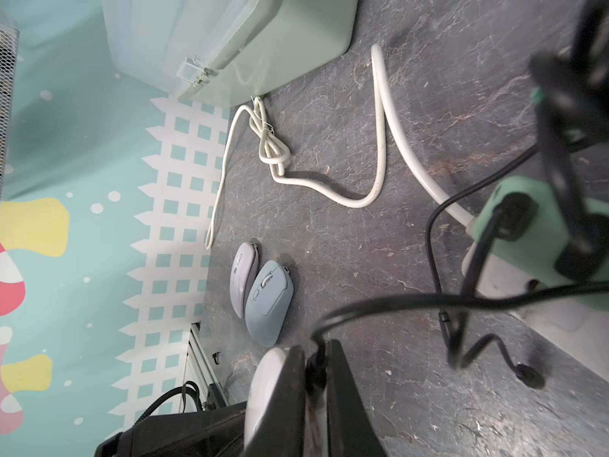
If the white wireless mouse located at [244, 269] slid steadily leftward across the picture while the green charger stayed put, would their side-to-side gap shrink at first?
no
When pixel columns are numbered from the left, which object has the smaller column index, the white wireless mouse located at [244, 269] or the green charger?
the white wireless mouse
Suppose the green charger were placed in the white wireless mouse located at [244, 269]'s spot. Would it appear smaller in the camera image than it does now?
yes
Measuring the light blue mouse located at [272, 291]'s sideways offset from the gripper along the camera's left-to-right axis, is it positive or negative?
negative
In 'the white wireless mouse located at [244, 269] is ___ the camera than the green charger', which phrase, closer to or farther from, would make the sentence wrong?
closer to
